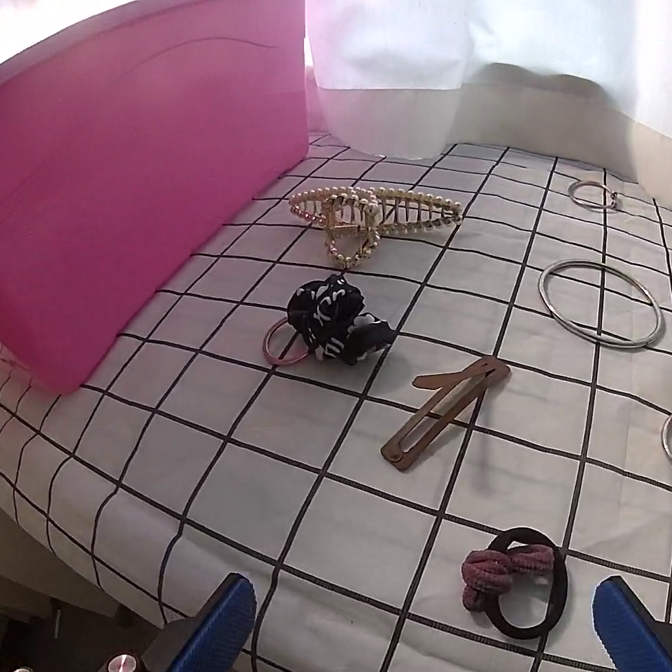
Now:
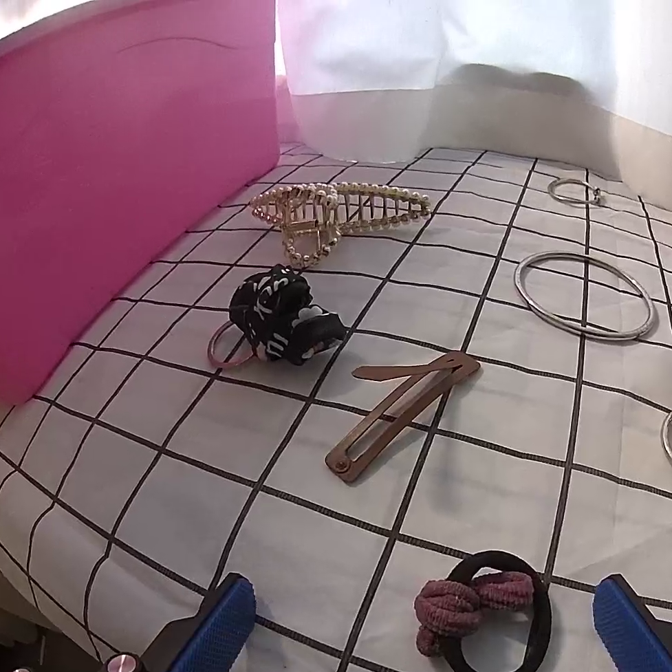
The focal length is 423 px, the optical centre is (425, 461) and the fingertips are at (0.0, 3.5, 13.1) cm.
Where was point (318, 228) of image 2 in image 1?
[359, 232]
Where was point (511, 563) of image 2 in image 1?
[537, 538]
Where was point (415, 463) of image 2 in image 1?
[457, 455]
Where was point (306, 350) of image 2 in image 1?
[361, 353]
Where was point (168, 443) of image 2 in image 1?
[233, 433]
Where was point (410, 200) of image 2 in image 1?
[444, 206]
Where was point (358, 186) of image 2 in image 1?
[394, 192]
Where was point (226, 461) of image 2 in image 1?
[291, 450]
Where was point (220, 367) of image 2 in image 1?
[276, 363]
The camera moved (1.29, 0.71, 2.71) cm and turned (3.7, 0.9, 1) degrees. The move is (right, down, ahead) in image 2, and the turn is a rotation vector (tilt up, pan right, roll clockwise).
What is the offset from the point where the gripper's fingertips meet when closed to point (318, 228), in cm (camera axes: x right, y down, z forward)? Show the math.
Same point in image 1: (359, 232)
Lens distortion: too large to triangulate
Depth ≈ 18.6 cm
Right of the camera ≈ -5.5 cm
Down from the camera ≈ -11.8 cm
Offset = (right, down, depth) - fingertips = (-5.5, -11.8, 18.6) - (0.0, 3.5, 13.1) = (-5.5, -15.3, 5.5) cm
Between the fingers? no
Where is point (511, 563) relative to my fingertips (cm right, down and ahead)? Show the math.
Same point in image 1: (537, 538)
Lens distortion: too large to triangulate
Depth ≈ 11.2 cm
Right of the camera = (x - centre x) × depth / focal length = (511 - 425) × 11.2 / 423 = 2.3 cm
Down from the camera = (y - centre y) × depth / focal length = (563 - 461) × 11.2 / 423 = 2.7 cm
Offset = (right, down, depth) - fingertips = (2.3, 2.7, 11.2) - (0.0, 3.5, 13.1) = (2.3, -0.8, -1.9) cm
Between the fingers? maybe
